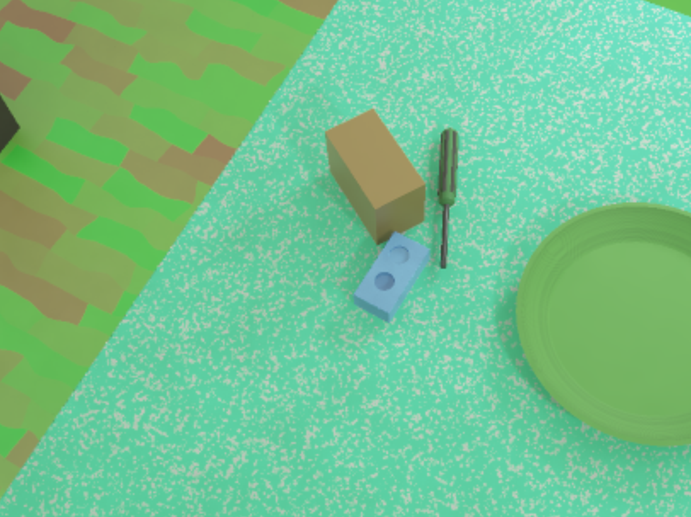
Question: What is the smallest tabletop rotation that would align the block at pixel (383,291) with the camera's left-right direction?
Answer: 59 deg.

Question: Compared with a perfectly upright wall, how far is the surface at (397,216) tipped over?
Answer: 0 deg.

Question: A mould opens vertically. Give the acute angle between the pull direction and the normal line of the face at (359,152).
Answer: 0 deg.

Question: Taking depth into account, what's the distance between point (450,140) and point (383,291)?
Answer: 6 in.

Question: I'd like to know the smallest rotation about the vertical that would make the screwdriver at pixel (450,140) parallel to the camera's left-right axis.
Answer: 85 deg.

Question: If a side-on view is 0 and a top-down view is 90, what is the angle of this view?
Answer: 64 deg.

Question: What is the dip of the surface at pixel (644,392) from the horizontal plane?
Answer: 0 deg.

